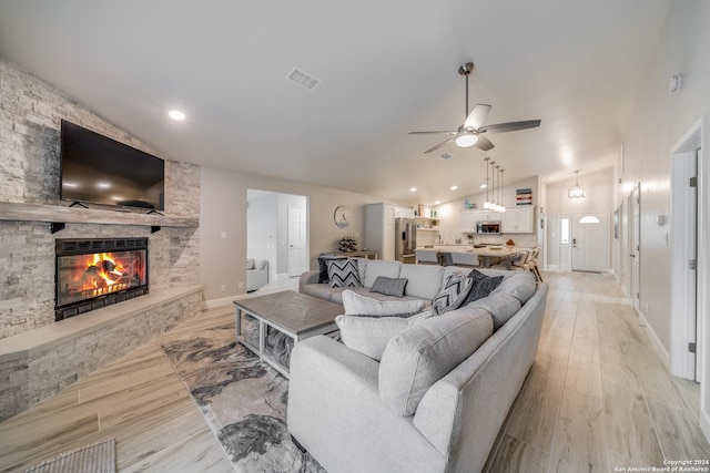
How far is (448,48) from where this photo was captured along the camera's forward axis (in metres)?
2.46

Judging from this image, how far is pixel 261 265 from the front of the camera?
744 cm

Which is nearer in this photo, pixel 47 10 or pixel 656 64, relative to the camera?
pixel 47 10

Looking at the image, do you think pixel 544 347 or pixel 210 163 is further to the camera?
pixel 210 163

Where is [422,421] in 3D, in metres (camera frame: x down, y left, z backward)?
(0.69, -0.25, -0.97)

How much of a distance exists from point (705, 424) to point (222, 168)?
19.6ft

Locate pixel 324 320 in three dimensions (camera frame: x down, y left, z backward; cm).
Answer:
(77, 28, -238)

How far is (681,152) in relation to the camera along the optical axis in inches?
87.2

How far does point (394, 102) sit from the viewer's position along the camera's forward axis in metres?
3.30

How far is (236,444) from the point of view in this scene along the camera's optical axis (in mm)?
1592

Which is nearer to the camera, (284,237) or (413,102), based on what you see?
(413,102)

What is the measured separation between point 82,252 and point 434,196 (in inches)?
331

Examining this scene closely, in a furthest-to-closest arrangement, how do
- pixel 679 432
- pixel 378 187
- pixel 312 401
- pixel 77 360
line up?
pixel 378 187, pixel 77 360, pixel 679 432, pixel 312 401

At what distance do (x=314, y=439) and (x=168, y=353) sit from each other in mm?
2262

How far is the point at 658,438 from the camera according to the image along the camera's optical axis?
1.63m

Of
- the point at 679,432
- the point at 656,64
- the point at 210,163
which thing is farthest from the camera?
the point at 210,163

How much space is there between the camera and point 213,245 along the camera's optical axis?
460 centimetres

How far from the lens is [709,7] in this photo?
1.70m

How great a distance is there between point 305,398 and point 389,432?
22.9 inches

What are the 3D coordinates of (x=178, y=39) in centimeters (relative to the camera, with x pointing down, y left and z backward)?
(-157, 140, -206)

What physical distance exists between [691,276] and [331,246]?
563 centimetres

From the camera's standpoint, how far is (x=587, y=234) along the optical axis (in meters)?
8.49

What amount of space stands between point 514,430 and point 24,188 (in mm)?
4336
